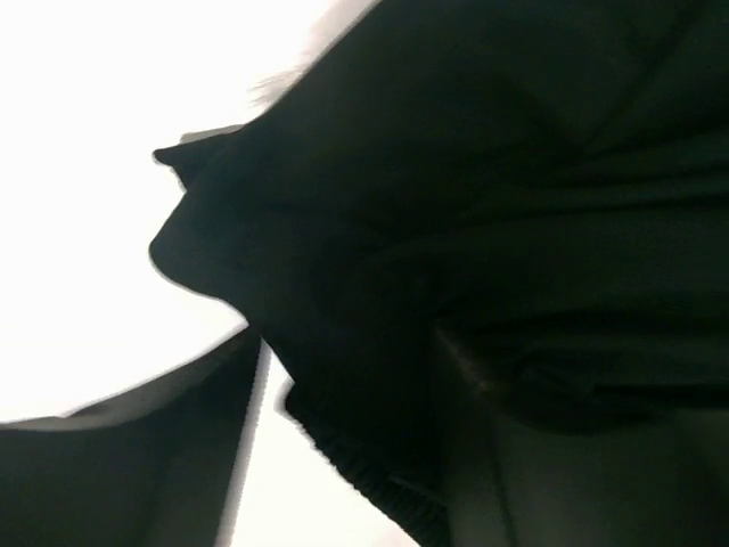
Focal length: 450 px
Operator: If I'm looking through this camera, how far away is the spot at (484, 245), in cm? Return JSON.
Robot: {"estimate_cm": 14.1}
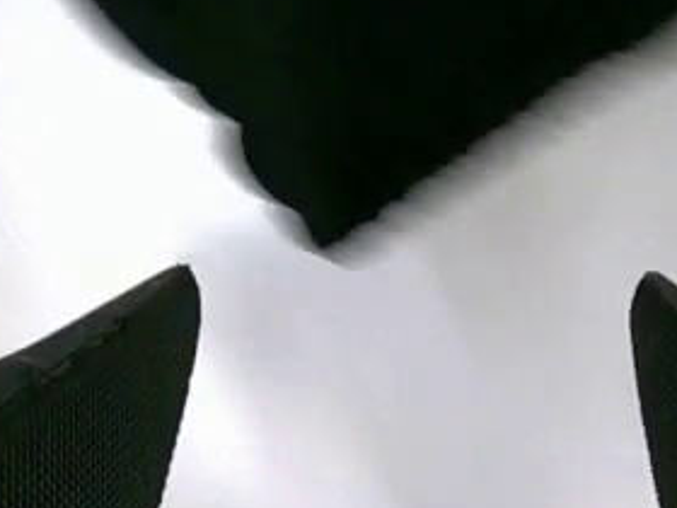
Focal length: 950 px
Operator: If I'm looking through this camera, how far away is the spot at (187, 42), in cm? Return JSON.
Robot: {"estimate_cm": 19.1}
